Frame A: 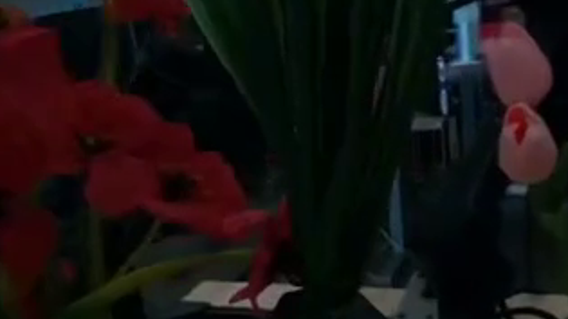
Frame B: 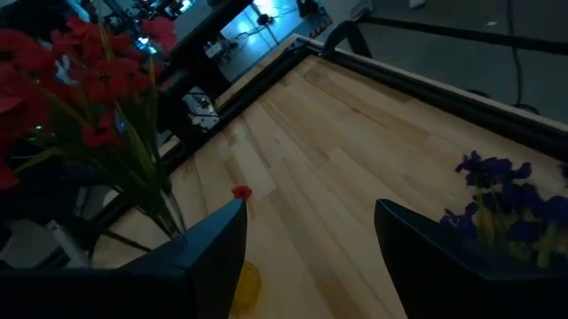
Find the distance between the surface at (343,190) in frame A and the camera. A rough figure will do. around 4 inches
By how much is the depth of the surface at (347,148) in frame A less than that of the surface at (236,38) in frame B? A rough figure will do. 146 inches
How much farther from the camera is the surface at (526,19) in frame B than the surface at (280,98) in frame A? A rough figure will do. 56 inches
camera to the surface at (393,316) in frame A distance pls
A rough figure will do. around 26 inches
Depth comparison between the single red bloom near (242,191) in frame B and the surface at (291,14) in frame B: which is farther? the surface at (291,14) in frame B
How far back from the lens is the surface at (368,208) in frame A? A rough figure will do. around 4 inches
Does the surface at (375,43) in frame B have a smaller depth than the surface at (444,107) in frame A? yes
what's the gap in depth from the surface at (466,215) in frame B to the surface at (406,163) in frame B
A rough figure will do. around 3 inches
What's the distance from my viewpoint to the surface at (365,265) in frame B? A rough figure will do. around 13 inches
